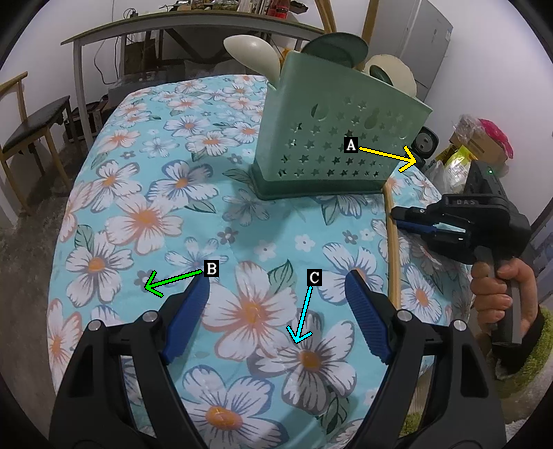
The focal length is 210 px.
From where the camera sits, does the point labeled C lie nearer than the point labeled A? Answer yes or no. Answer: yes
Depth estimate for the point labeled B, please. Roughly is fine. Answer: 123 mm
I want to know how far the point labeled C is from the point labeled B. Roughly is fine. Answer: 109 mm
